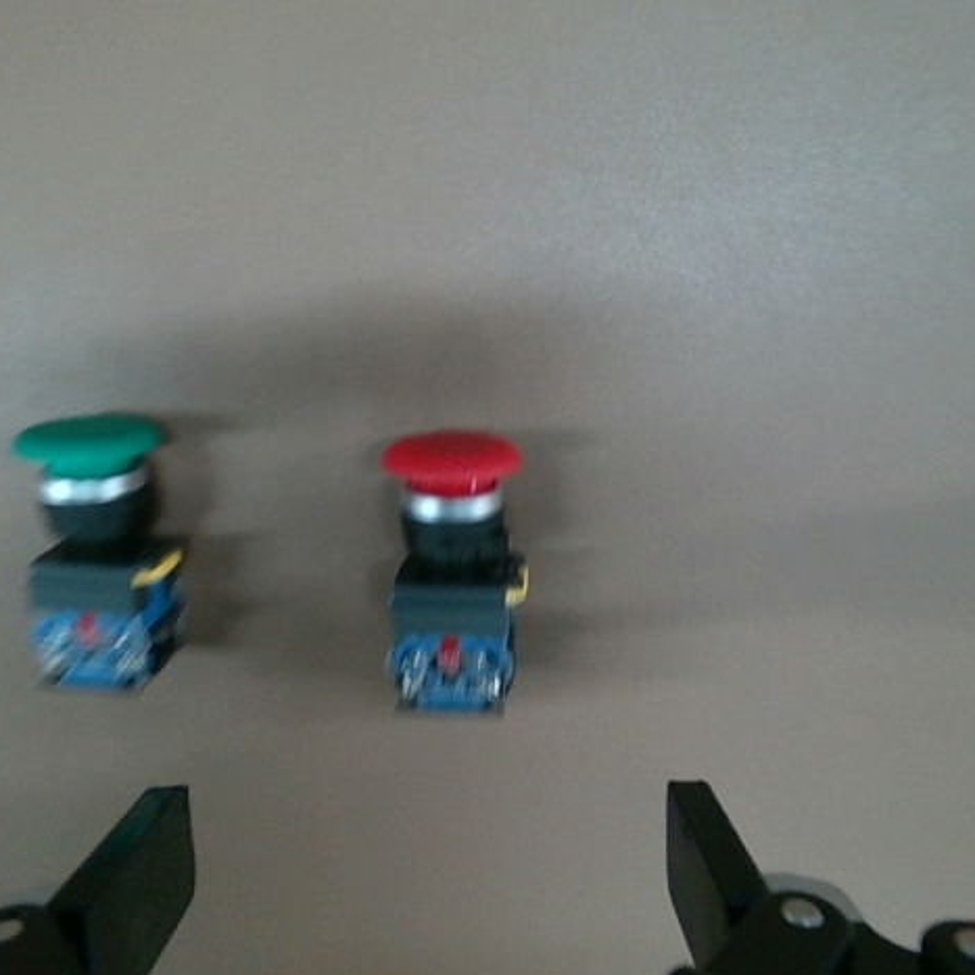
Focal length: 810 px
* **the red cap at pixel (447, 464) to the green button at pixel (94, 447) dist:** 10.0 centimeters
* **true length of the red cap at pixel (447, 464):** 3.9 centimeters
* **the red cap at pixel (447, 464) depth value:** 22.5 centimeters
